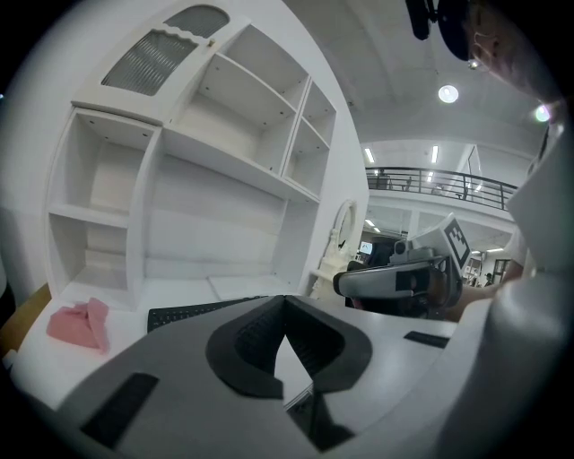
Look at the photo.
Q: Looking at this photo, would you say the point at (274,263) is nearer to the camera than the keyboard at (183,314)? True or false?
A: False.
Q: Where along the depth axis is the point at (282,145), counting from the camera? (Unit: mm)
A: About 489 mm.
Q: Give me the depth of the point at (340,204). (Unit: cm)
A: About 134 cm.
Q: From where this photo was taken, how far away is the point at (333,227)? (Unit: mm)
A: About 1313 mm.
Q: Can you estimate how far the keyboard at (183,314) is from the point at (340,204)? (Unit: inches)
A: About 57 in.
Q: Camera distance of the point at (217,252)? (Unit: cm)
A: About 62 cm.
